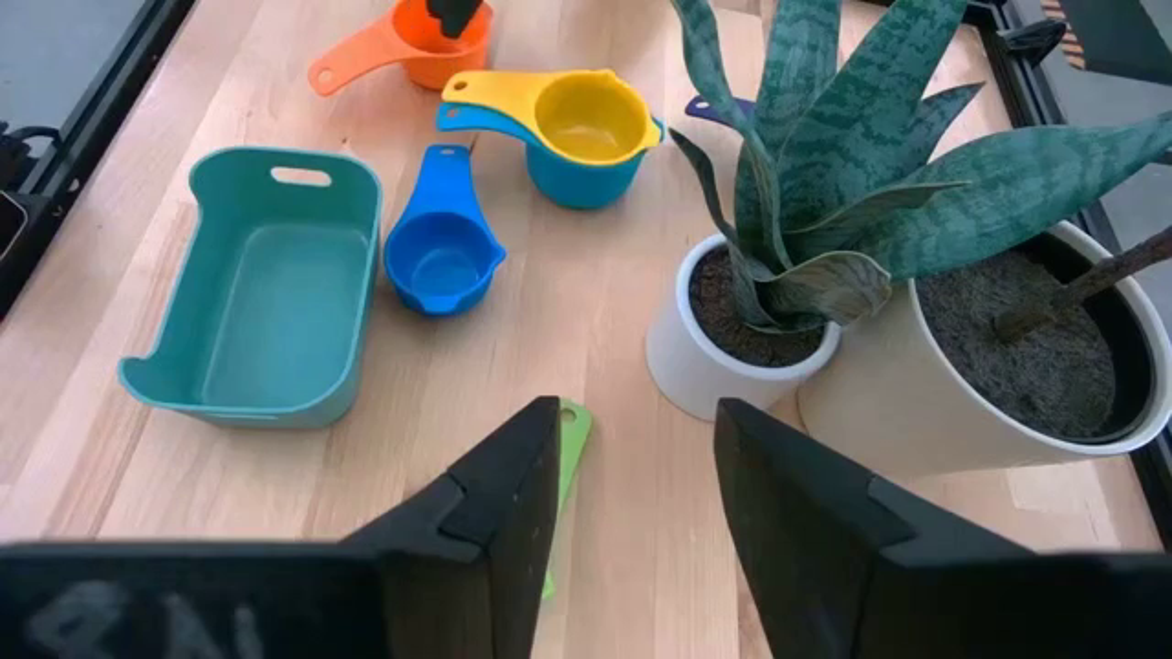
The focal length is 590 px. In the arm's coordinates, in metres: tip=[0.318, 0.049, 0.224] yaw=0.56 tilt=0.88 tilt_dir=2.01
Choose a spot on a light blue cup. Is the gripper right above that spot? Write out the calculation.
Light blue cup: at (583, 169)
Where the gripper would land: (540, 578)
Gap right in the picture: about 0.015 m
Gap up in the picture: about 0.242 m
Picture right, in the arm's axes = (cos(yaw), sin(yaw)) = (cos(0.56), sin(0.56)) = (0.847, 0.531)
Picture up, in the arm's axes = (-sin(yaw), cos(yaw)) = (-0.531, 0.847)
Move = gap right * picture right + gap up * picture up = 0.015 * (0.847, 0.531) + 0.242 * (-0.531, 0.847) = (-0.116, 0.213) m
Target = tip + move = (0.318, 0.049) + (-0.116, 0.213) = (0.202, 0.262) m
Distance to move = sqrt((-0.116)^2 + 0.213^2) = 0.243 m
Lined up (within 0.02 m)? 0.243 >= 0.02, so no
